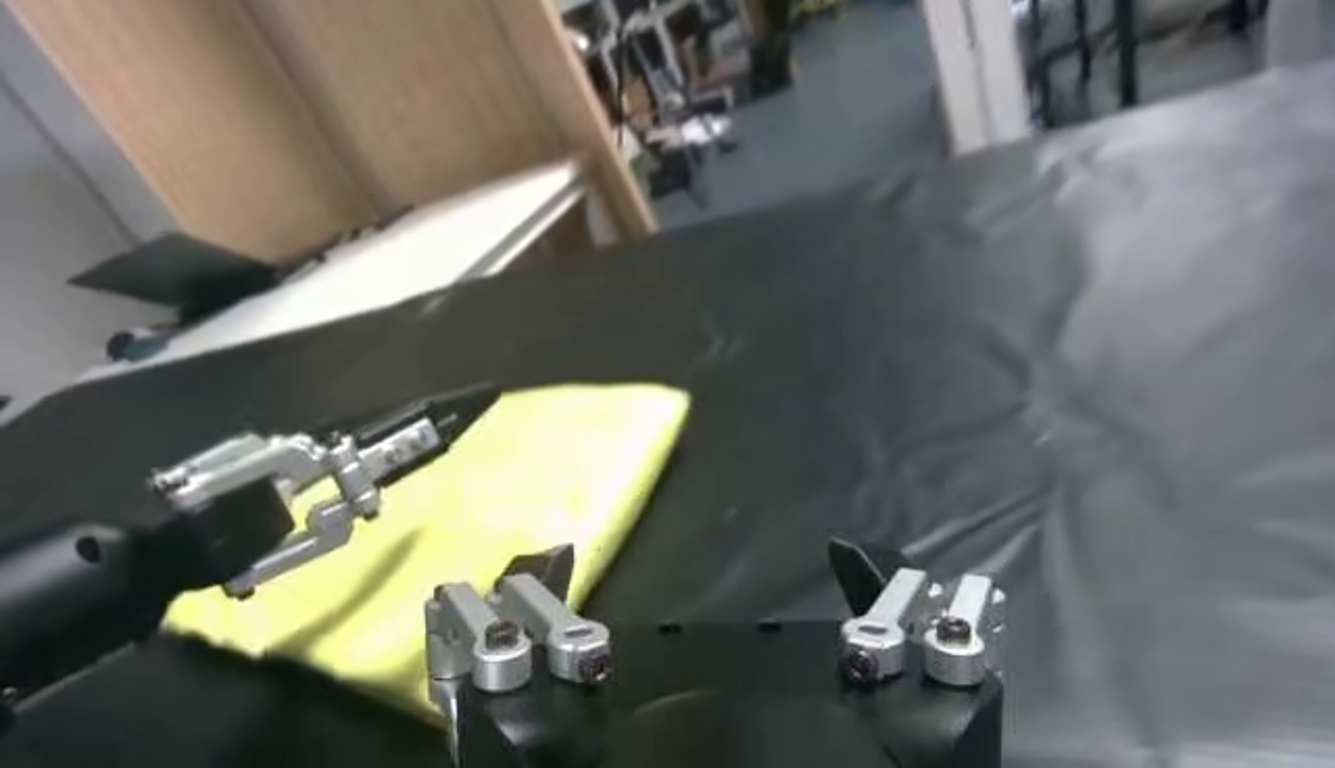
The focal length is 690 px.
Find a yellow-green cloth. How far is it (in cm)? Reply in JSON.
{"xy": [539, 483], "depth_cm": 36.7}
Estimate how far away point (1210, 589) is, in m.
0.213
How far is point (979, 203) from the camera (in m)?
0.486
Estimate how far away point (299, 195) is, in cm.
208.9
